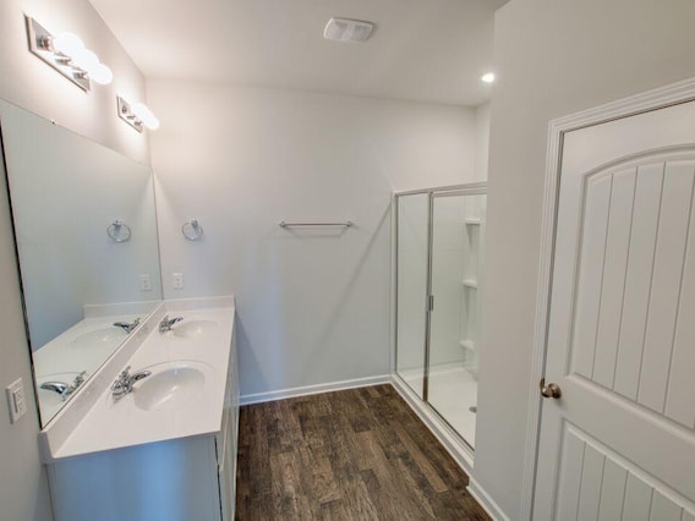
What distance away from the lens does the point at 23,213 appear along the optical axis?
123 centimetres

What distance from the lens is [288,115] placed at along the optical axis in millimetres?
2904

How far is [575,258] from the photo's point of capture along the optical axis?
1.30 metres

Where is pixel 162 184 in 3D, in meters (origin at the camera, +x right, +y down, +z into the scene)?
(-1.42, -0.59, 2.75)

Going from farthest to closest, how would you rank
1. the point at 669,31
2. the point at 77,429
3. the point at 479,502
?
the point at 479,502 → the point at 77,429 → the point at 669,31

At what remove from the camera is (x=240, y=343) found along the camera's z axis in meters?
3.03

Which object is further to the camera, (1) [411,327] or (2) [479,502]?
(1) [411,327]

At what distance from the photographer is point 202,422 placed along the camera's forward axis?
4.69 feet

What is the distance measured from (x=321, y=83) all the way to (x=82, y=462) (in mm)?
2693

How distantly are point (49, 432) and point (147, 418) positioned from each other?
30 centimetres

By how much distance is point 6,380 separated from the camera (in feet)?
3.63

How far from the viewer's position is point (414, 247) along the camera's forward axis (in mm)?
3167

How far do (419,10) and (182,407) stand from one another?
2220 millimetres

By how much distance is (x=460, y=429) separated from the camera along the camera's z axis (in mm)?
2553

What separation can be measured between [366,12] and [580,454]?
2241 mm

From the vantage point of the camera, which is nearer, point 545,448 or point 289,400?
point 545,448

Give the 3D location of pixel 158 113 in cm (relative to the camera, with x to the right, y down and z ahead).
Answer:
(-142, -112, 269)

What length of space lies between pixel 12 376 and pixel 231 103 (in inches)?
91.0

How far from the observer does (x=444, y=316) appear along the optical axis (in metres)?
3.27

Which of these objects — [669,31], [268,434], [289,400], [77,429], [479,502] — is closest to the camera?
[669,31]

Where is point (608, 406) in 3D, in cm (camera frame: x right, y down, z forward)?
(92, 52, 120)

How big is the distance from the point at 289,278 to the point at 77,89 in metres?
1.85

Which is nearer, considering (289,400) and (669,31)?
(669,31)
